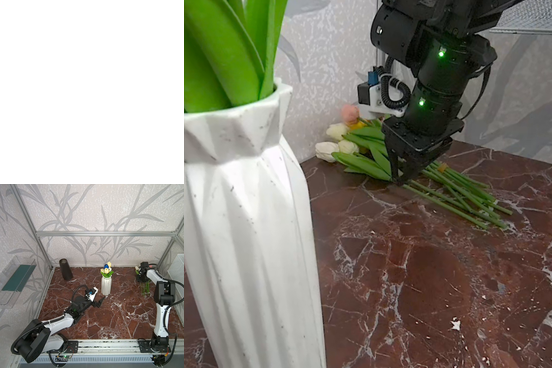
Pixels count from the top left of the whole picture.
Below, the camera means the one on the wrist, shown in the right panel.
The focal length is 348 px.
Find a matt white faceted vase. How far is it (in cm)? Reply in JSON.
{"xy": [252, 255], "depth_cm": 17.5}
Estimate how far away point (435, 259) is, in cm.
42.6
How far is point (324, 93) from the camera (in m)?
0.726
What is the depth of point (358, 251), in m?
0.450
